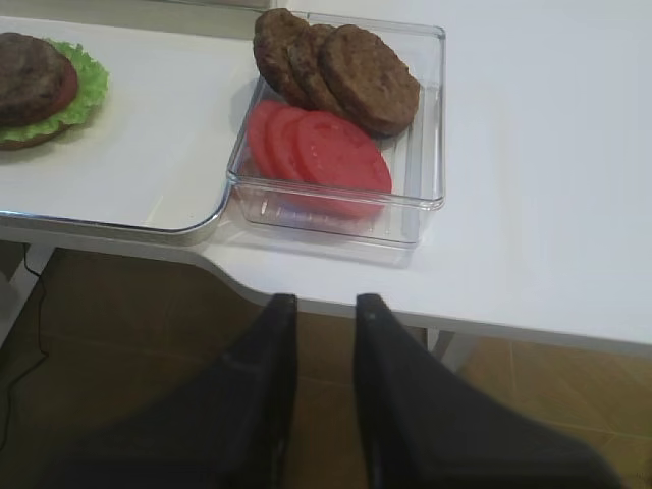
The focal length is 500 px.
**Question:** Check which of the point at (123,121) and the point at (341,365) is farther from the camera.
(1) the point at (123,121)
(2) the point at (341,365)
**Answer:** 2

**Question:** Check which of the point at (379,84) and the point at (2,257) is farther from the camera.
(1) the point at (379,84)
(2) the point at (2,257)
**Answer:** 2

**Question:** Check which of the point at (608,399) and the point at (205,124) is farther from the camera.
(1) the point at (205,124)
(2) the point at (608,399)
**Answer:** 2

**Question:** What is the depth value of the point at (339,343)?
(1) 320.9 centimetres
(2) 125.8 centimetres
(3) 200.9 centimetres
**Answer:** 2

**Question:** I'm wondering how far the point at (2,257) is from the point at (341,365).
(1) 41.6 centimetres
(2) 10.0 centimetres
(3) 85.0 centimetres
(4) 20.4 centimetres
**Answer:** 3

